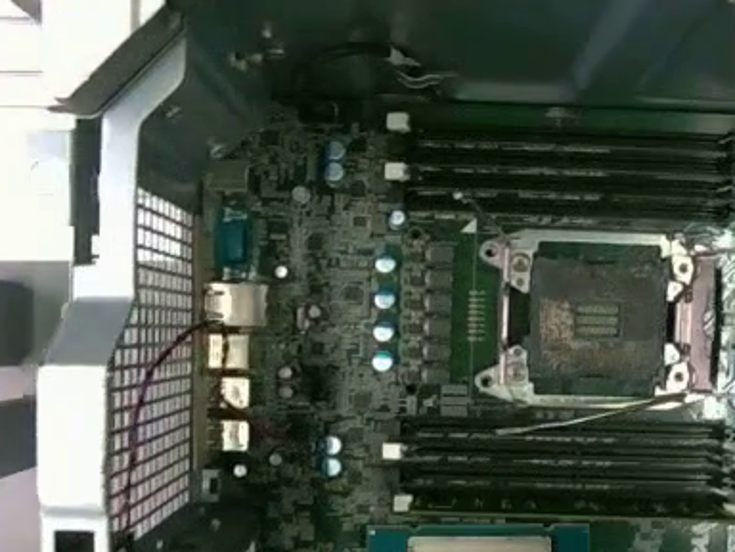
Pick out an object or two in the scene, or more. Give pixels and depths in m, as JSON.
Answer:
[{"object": "case", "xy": [590, 4], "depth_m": 0.236}]

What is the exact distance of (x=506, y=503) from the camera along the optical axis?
0.314 meters

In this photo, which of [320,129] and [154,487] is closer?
[154,487]

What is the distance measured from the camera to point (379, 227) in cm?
33.3

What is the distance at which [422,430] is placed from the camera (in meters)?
0.323

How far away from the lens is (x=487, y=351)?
0.325 metres

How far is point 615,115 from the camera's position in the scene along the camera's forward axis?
1.073 ft

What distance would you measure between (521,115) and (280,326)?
13.9 cm

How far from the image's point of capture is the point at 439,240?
0.330 metres

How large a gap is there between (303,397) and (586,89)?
177 mm

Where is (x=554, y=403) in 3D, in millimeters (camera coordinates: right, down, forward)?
(81, 55, 321)

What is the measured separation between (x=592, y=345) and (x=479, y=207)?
0.253 feet

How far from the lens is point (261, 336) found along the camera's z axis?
0.328 meters

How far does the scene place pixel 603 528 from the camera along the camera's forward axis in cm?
31.5

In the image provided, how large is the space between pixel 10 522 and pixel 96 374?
0.210 m

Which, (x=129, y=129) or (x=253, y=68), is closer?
(x=129, y=129)

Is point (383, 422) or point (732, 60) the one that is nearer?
point (732, 60)

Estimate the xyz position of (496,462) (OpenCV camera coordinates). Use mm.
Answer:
(56, 81, 320)
